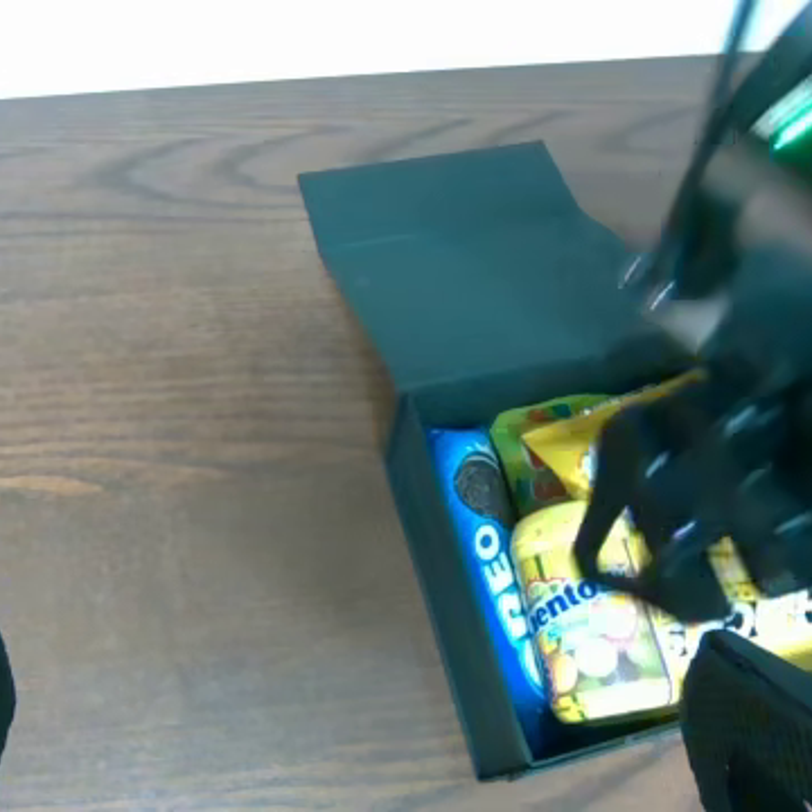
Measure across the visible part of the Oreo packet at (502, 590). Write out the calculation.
True size ≈ 15.2 cm
Edge pixels: (459, 432), (541, 730)
Size in the image = sqrt((541 - 459)^2 + (730 - 432)^2) = 309 px
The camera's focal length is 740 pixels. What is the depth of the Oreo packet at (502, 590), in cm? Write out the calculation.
Depth = focal length * true size / size in the image = 740 * 15.2 / 309 = 36.4 cm
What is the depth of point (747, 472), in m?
0.204
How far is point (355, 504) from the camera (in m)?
0.426
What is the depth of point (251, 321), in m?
0.484
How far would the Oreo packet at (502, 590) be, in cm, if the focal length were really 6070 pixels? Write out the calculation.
Depth = focal length * true size / size in the image = 6070 * 15.2 / 309 = 298.6 cm
